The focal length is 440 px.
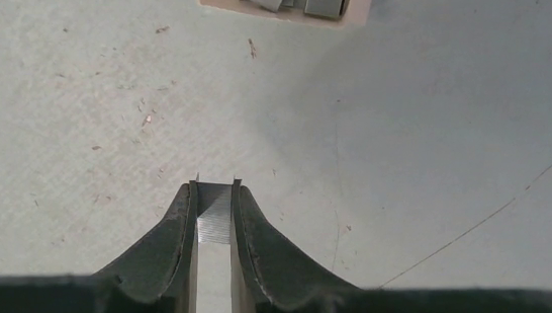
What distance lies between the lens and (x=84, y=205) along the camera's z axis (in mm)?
202

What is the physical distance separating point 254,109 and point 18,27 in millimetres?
107

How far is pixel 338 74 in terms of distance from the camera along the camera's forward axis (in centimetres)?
17.6

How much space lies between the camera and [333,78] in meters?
0.176

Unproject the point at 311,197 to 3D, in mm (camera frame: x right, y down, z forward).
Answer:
(15, 18, 195)

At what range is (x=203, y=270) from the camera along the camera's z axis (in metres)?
0.212

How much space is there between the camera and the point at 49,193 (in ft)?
0.660

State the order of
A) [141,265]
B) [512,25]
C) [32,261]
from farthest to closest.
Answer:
1. [32,261]
2. [512,25]
3. [141,265]

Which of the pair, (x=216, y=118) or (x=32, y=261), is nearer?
(x=216, y=118)

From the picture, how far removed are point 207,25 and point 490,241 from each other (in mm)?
150

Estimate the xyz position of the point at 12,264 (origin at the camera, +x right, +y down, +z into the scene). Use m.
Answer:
(-0.141, 0.058, 0.218)

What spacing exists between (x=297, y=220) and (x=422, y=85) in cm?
7.7

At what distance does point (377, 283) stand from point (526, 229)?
0.065 metres

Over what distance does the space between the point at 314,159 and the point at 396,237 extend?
0.168 feet

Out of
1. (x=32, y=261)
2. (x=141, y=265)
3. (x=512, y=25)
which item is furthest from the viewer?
(x=32, y=261)

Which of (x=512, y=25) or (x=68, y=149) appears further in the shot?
(x=68, y=149)

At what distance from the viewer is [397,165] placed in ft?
0.618

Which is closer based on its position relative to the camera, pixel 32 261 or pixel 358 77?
pixel 358 77

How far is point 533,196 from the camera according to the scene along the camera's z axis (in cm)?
19.1

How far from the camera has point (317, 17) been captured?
163mm

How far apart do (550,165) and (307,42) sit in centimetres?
10.7

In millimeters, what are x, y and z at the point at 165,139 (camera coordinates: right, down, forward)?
(-49, -8, 188)

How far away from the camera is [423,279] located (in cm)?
20.8
